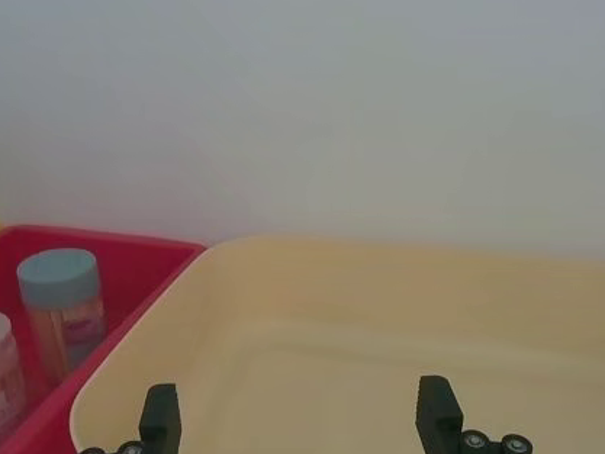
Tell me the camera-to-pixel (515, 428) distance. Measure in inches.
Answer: 13.1 in
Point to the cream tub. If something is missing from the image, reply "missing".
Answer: (299, 406)
